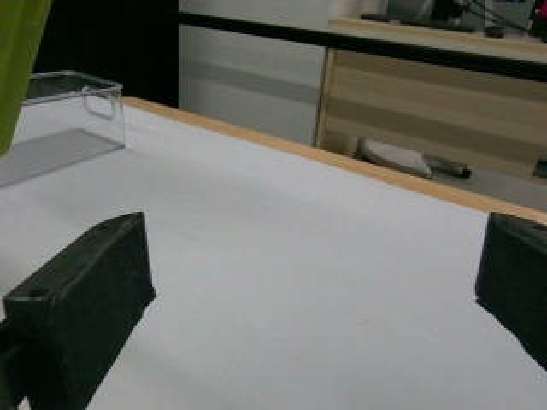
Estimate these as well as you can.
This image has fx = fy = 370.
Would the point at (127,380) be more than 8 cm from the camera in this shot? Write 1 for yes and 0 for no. 1
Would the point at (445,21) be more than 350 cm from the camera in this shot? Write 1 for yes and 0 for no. 0
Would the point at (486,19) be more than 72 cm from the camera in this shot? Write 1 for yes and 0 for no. 1
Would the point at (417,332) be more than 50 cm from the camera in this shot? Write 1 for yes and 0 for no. 0
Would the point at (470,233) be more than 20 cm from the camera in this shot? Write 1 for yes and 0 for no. 1
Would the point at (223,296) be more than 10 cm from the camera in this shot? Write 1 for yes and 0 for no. 1
